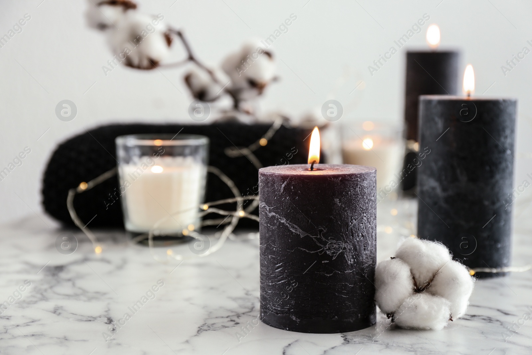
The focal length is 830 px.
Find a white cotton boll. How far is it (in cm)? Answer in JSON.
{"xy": [140, 40], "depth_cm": 66.5}
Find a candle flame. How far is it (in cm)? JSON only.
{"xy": [314, 147], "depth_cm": 48.1}
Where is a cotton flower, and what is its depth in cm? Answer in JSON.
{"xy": [423, 285], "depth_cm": 48.3}
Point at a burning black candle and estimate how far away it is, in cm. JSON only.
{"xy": [467, 176], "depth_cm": 55.3}
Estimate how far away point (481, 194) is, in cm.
55.4
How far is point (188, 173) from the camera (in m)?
0.658
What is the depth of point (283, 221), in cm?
46.6
